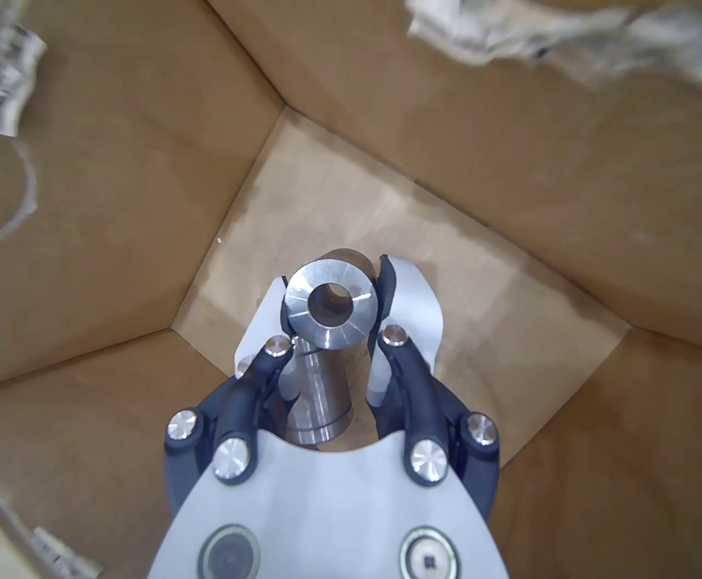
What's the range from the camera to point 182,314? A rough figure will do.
231 millimetres
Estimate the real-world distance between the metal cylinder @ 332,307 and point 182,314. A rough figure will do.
182 millimetres
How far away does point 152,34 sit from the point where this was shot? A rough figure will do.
98 millimetres
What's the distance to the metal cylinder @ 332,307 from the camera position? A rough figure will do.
112 millimetres
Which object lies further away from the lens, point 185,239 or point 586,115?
Point 185,239
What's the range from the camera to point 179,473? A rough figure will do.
62 millimetres
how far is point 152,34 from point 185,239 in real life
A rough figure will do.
121 millimetres
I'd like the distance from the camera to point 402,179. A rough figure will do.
178 millimetres
